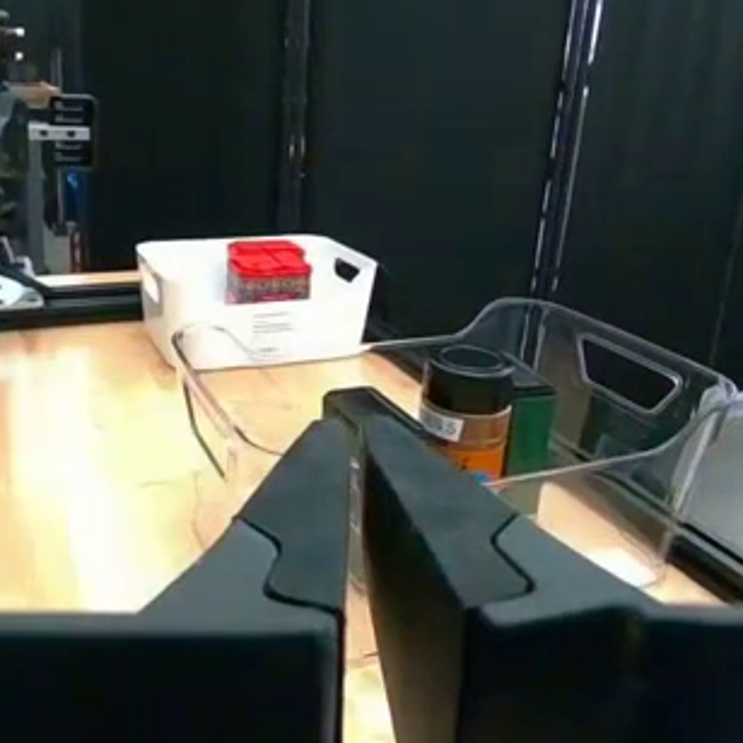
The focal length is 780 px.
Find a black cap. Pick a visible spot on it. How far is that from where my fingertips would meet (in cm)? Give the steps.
Where the fingertips would meet: pixel (343, 448), depth ≈ 10.9 cm
Black cap: pixel (469, 372), depth ≈ 37.6 cm
Forward = object depth - fingertip depth = 37.6 - 10.9 = 26.7 cm
Right of the fingertips ≈ 8.7 cm
Down from the fingertips ≈ 0.9 cm
Straight-line distance = √(forward² + right² + down²) = √(26.7² + 8.7² + 0.9²) = 28.1 cm
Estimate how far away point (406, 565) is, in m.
0.074
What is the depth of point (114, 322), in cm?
76.9
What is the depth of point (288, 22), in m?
1.406
